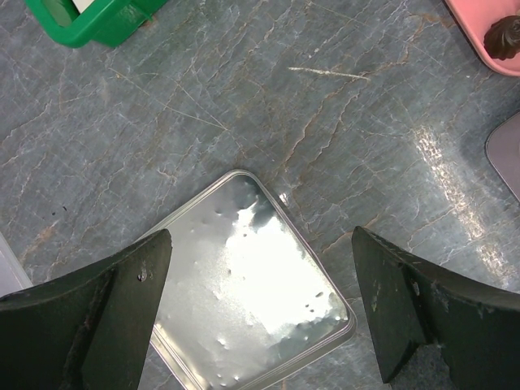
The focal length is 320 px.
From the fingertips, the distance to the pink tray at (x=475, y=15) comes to 24.3cm.
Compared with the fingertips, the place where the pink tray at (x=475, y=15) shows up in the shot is higher.
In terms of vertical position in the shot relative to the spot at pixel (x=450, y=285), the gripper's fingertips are further up.
